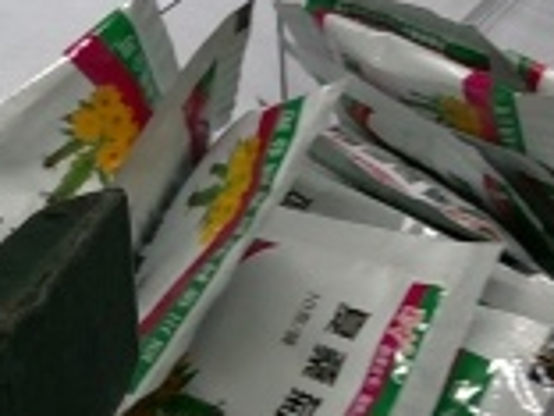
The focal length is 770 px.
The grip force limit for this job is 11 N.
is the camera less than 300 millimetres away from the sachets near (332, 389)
yes

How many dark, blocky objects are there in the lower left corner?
There is one dark, blocky object in the lower left corner.

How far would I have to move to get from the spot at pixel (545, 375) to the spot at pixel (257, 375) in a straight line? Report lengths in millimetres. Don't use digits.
fifty-one millimetres

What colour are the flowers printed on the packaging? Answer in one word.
Yellow

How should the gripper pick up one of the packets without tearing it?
Pinch it gently by an edge

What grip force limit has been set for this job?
11 N

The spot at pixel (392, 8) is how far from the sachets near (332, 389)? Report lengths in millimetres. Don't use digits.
one hundred two millimetres

